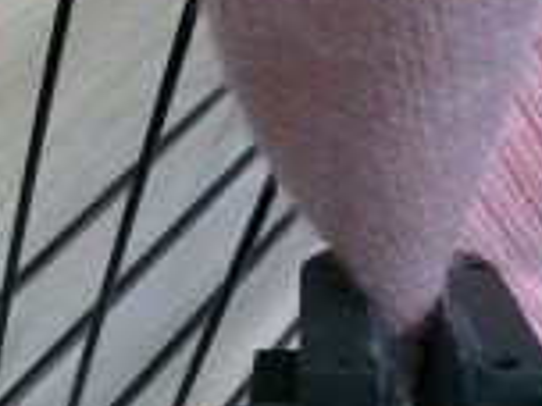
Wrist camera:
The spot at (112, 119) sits 34.4 centimeters from the camera.
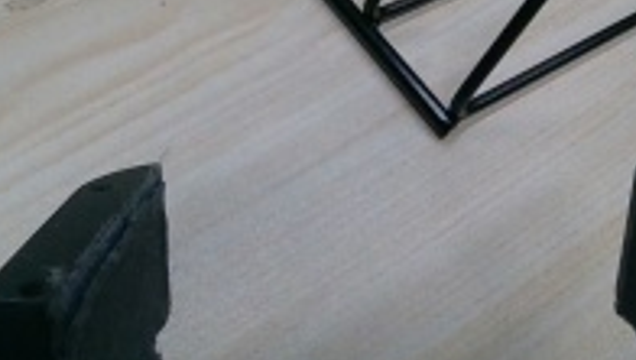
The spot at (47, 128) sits 15.2 centimeters from the camera.
